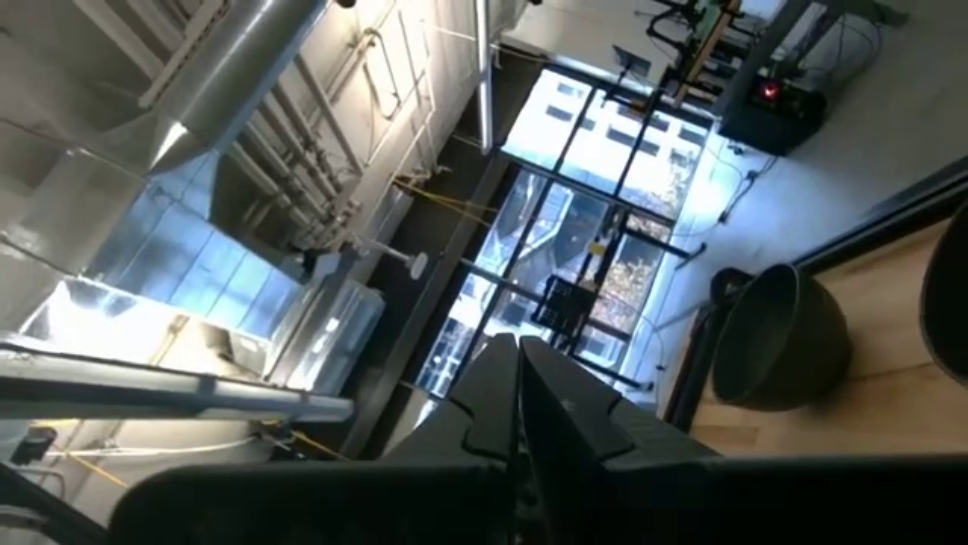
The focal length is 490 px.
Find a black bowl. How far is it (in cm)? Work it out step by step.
Position in the image: (781, 358)
Endpoints: (750, 407), (820, 285)
Size in the image = √((820 - 750)² + (407 - 285)²) = 141 px
Actual size ≈ 12.4 cm
Depth = focal length × actual size / size in the image = 490 × 12.4 / 141 = 43.1 cm
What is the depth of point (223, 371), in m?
3.48
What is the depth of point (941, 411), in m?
0.33
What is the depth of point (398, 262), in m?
4.83
